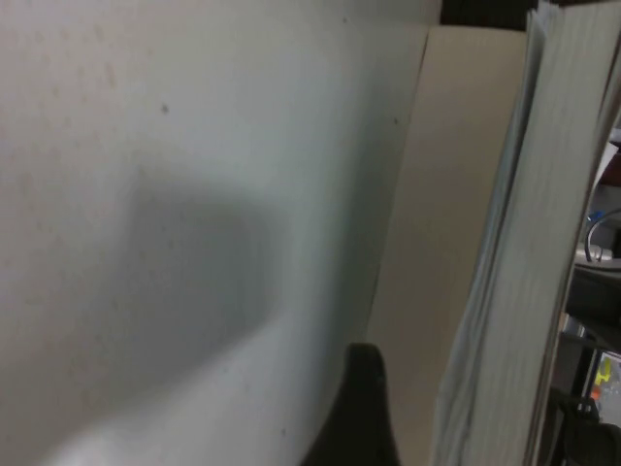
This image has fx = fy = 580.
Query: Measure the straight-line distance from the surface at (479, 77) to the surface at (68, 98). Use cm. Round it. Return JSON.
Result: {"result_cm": 15}
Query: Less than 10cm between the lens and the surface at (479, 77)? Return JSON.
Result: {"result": false}
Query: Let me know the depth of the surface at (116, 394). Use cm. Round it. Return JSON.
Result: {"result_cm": 10}
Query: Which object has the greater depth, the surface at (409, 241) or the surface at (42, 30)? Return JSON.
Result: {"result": "surface at (409, 241)"}
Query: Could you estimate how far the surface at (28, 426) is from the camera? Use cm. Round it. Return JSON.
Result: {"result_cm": 9}
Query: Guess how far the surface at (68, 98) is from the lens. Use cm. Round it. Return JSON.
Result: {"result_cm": 8}
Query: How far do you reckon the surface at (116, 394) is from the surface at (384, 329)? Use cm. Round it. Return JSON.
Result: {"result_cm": 13}
